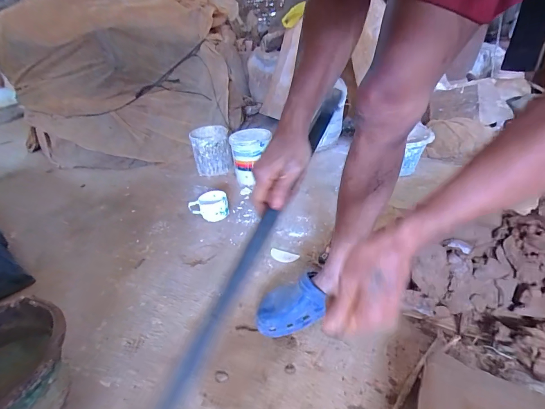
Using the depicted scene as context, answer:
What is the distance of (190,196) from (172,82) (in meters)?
0.601

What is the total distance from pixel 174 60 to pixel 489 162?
4.974 ft

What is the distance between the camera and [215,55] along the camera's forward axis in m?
1.631

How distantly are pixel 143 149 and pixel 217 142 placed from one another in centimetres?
38.2

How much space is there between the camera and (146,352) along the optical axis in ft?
2.207

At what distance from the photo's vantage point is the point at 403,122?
493 millimetres

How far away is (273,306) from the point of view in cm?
69.1

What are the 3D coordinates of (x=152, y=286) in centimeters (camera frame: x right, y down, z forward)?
(-32.2, 21.9, 83.2)

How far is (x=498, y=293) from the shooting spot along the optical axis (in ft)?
2.048

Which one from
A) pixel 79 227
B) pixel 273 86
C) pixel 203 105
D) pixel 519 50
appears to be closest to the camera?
pixel 519 50

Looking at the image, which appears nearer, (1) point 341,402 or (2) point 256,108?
(1) point 341,402

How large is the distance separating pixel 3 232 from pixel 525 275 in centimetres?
139.3

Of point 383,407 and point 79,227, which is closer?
point 383,407

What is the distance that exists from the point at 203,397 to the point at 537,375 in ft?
1.993

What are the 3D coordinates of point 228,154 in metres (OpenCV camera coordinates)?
(-0.194, -0.221, 1.374)

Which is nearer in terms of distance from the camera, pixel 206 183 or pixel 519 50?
pixel 519 50

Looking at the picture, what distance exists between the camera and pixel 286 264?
2.821 feet

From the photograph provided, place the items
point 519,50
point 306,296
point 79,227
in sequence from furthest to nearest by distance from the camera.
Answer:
1. point 79,227
2. point 306,296
3. point 519,50

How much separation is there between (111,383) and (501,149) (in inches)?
29.80

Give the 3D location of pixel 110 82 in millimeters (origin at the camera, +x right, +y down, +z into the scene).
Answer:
(-641, -484, 1232)

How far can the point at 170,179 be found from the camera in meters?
1.474

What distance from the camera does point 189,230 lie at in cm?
104.1

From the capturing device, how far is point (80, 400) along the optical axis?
0.599 m
